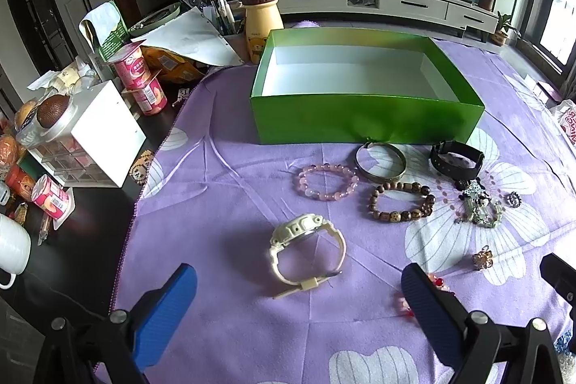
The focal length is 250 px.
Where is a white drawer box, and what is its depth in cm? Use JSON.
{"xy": [395, 3], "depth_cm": 135.3}
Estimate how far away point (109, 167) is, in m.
0.26
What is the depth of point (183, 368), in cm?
16.6
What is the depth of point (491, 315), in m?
0.17
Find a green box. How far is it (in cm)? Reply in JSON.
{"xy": [326, 84], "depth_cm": 35.9}
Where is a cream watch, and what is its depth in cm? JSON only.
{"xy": [305, 224], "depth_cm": 19.7}
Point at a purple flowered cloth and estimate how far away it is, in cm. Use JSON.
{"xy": [326, 361], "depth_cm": 17.0}
